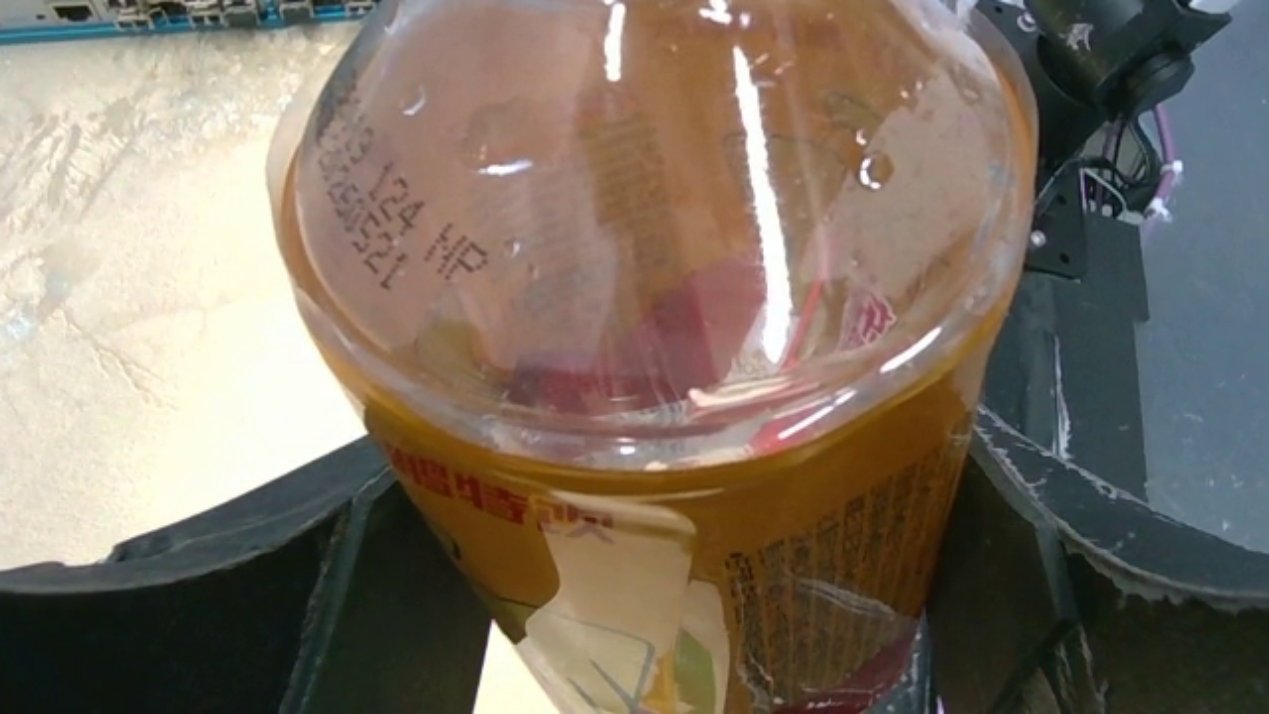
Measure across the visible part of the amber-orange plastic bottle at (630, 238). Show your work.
Real size ~ 6.4 cm
Edge pixels: (280, 238), (1026, 238)
Size in the image = 1026 - 280 = 746 px
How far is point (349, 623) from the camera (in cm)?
8.1
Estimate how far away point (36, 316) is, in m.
0.332
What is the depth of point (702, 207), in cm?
6.5
